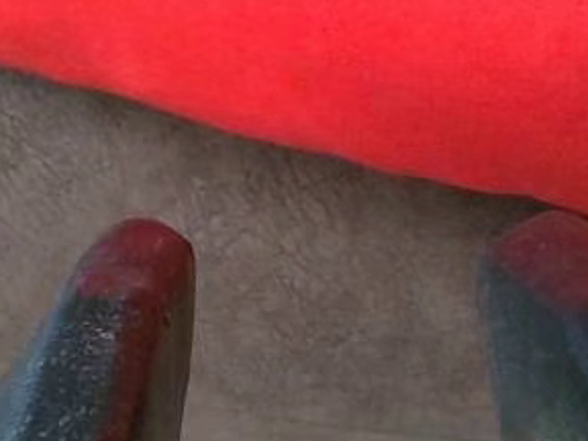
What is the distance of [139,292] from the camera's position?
0.252 ft

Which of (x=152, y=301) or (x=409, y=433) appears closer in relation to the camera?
(x=152, y=301)

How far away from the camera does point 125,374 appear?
0.066 meters

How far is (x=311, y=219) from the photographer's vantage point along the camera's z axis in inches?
8.59

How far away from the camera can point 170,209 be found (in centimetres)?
22.3

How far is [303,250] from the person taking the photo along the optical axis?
218mm

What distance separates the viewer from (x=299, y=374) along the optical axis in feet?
0.753

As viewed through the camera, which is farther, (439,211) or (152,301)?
(439,211)

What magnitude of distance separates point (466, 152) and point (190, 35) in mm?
62

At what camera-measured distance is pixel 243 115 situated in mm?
191

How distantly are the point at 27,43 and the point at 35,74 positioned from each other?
0.94 inches

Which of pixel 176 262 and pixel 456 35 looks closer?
pixel 176 262

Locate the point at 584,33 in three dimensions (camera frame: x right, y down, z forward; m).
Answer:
(0.049, -0.031, 0.139)

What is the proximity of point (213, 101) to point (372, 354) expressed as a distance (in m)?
0.081

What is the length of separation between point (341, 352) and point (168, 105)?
0.080m

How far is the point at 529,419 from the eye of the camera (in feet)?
0.274

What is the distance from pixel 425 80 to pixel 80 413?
0.359ft

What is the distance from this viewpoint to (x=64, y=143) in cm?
22.7

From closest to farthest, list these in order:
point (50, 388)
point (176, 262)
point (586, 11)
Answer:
point (50, 388)
point (176, 262)
point (586, 11)

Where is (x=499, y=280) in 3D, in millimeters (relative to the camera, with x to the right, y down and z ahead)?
(23, 7, 95)

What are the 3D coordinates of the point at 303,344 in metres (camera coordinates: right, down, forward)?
(0.002, 0.033, 0.225)

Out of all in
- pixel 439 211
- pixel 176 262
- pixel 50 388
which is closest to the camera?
pixel 50 388

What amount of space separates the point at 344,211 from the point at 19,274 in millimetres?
95
